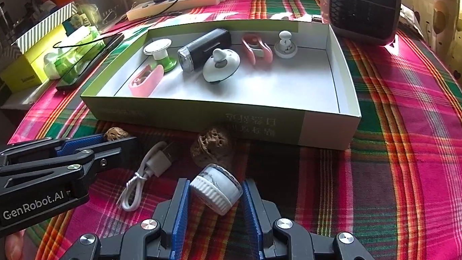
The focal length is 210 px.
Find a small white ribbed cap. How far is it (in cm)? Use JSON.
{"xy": [217, 193], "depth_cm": 10.4}
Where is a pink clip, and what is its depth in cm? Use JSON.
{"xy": [146, 80], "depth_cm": 19.8}
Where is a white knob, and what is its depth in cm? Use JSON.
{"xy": [220, 66], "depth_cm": 18.4}
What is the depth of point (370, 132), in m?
0.131
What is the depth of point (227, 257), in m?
0.102
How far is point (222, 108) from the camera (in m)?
0.131
